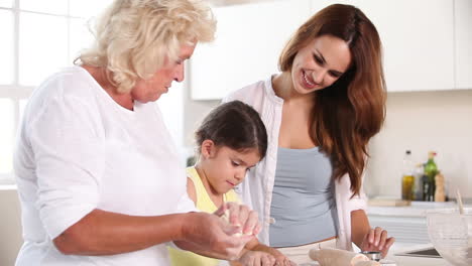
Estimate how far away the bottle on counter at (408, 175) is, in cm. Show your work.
Opposite edges: (408, 149), (406, 200)
Physical size: about 32.3 cm
Size in pixels = sqrt((408 - 406)^2 + (200 - 149)^2) = 51 px
Focal length: about 670 px
Depth = focal length * physical size / size in pixels = 670 * 32.3 / 51 = 424.3 cm
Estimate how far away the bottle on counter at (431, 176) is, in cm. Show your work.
Opposite edges: (432, 151), (428, 201)
Physical size: about 31.3 cm
Size in pixels = sqrt((432 - 428)^2 + (201 - 151)^2) = 50 px
Depth = focal length * physical size / size in pixels = 670 * 31.3 / 50 = 419.4 cm
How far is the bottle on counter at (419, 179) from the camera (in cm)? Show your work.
Opposite edges: (419, 164), (418, 200)
Physical size: about 23.2 cm
Size in pixels = sqrt((419 - 418)^2 + (200 - 164)^2) = 36 px
Depth = focal length * physical size / size in pixels = 670 * 23.2 / 36 = 431.8 cm
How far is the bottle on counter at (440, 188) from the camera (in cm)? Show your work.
Opposite edges: (440, 171), (440, 202)
Physical size: about 18.6 cm
Size in pixels = 202 - 171 = 31 px
Depth = focal length * physical size / size in pixels = 670 * 18.6 / 31 = 402.0 cm
